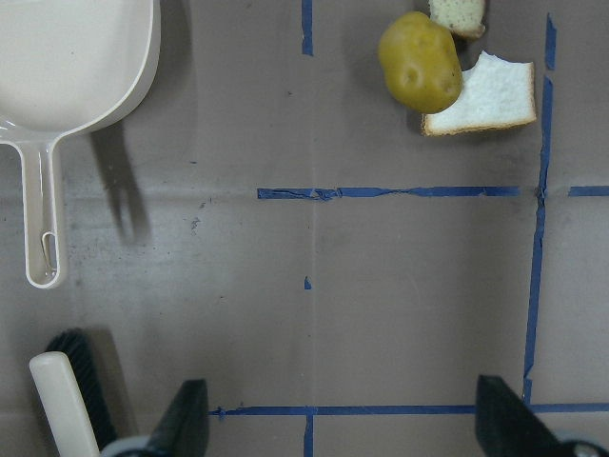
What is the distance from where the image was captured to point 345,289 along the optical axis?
46.5cm

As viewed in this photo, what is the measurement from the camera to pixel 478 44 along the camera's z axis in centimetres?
42.9

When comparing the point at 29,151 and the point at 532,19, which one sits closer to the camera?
the point at 29,151

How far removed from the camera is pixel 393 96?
0.405 m

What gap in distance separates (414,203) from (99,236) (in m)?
0.326

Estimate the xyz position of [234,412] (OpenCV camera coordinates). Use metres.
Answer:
(-0.079, 0.202, 0.486)

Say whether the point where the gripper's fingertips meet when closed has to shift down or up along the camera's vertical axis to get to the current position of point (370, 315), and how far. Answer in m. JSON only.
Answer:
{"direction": "down", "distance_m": 0.035}

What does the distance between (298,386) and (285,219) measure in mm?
183

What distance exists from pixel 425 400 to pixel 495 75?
342 millimetres

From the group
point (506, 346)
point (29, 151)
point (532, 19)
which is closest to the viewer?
point (29, 151)

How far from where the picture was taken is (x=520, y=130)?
441mm

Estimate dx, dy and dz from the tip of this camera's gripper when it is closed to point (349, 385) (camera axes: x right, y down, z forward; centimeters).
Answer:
(3.5, 11.2, 32.0)

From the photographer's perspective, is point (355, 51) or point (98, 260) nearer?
point (355, 51)

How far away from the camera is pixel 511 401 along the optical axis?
4.94 inches

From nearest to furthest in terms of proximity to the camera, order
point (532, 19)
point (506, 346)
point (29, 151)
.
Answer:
1. point (29, 151)
2. point (532, 19)
3. point (506, 346)

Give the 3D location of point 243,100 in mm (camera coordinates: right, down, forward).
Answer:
(-63, -127, 437)

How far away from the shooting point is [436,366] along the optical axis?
1.565 feet

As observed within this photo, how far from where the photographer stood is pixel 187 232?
1.499 ft

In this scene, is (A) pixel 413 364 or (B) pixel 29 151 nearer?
(B) pixel 29 151

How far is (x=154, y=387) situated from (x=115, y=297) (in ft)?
0.352

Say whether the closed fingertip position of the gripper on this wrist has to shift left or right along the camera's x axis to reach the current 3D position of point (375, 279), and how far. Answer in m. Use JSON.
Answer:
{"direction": "right", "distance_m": 0.060}

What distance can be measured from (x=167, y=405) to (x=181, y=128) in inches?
11.76

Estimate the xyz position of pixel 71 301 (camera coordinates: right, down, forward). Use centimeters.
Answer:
(-24.9, 7.7, 46.9)

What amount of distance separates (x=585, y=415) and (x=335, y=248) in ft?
1.102

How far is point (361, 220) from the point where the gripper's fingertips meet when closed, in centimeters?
30.4

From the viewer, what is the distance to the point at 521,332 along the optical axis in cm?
47.1

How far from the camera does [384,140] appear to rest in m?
0.443
